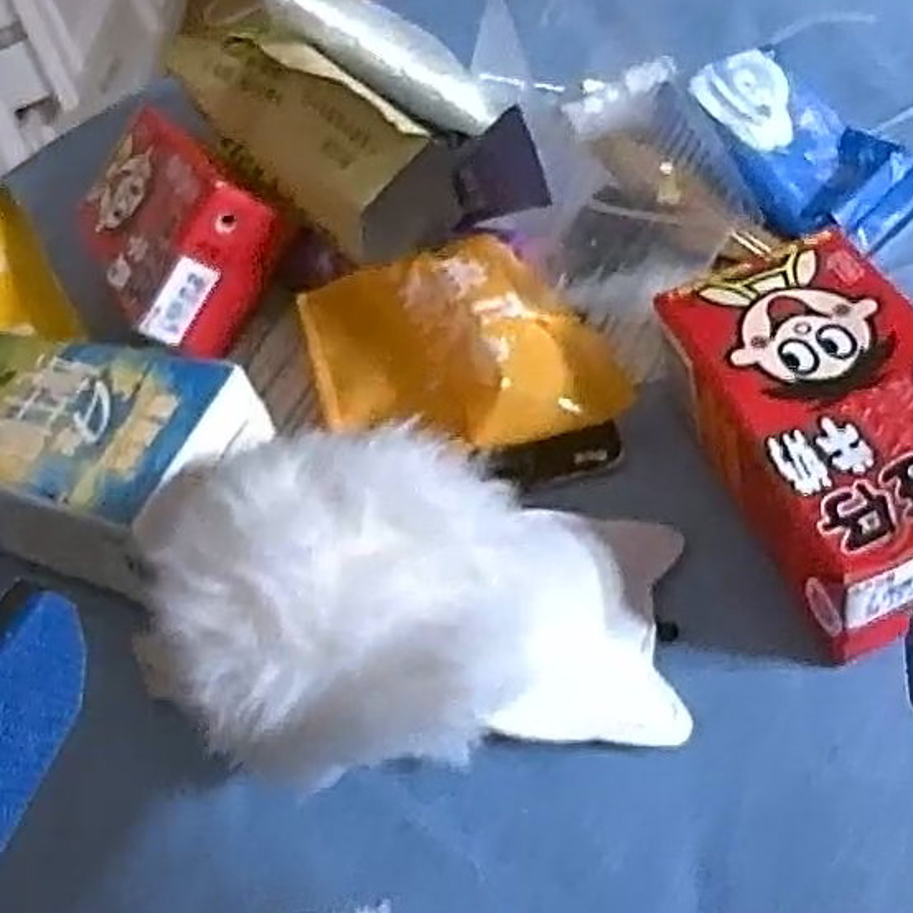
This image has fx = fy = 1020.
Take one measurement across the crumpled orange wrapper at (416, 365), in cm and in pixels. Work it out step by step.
Physical size ≈ 7.2 cm
Edges: (309, 391), (586, 325)
Size in the image = sqrt((586 - 309)^2 + (391 - 325)^2) = 285 px
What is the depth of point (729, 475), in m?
0.208
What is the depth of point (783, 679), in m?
0.180
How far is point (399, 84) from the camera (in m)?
0.286
